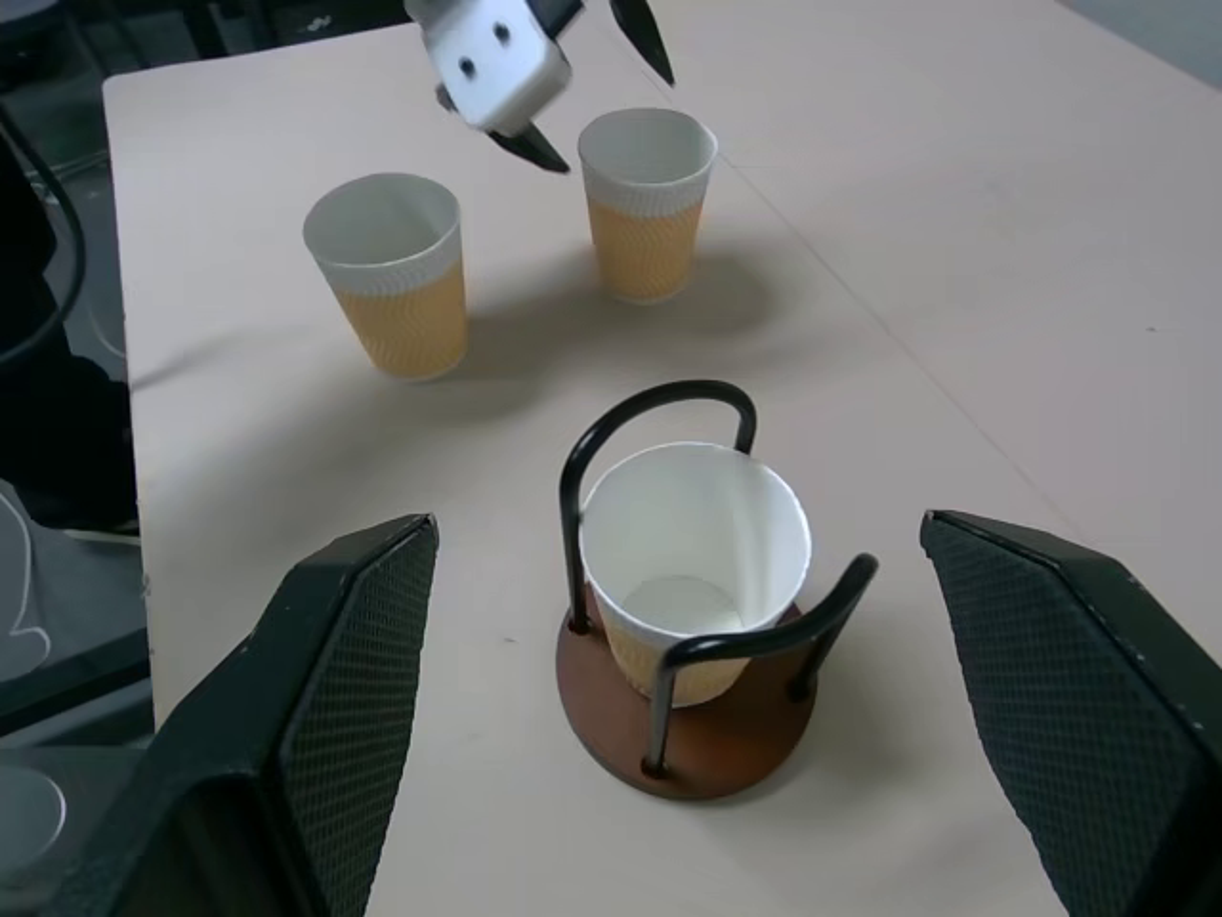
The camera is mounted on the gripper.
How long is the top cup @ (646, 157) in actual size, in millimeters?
102 millimeters
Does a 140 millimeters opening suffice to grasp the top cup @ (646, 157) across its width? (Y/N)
Y
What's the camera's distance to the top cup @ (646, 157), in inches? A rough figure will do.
16 inches
